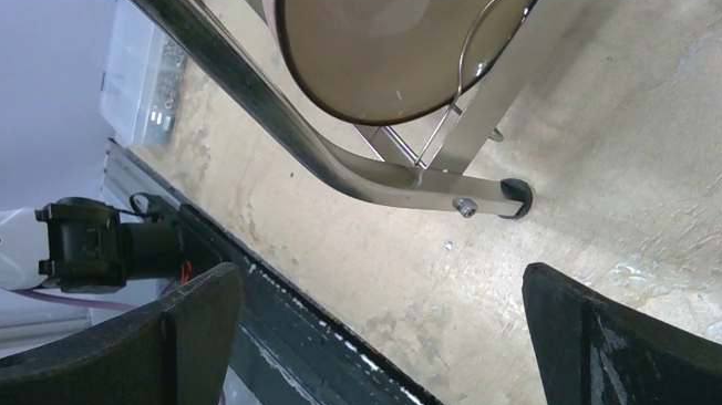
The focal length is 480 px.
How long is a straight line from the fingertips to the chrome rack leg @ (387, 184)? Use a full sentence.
Measured from the fingertips, the chrome rack leg @ (387, 184) is 44mm away.
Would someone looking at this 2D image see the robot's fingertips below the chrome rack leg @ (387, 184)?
Yes.
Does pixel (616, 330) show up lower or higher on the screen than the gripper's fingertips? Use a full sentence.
In the shot, pixel (616, 330) appears lower than the gripper's fingertips.
